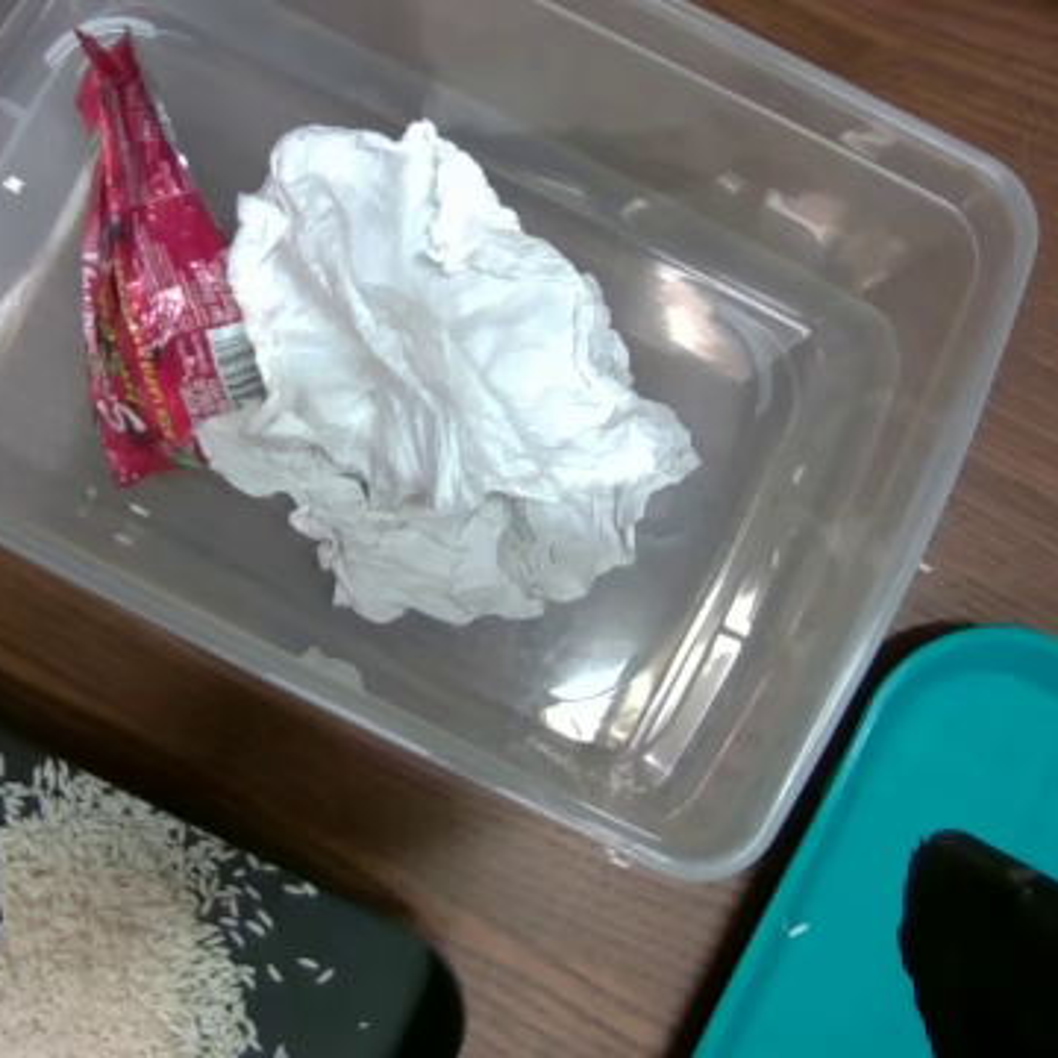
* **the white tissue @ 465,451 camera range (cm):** 28.7
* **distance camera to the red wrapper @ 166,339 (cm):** 29.7
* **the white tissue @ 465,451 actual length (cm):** 16.3
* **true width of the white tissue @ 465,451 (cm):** 11.5
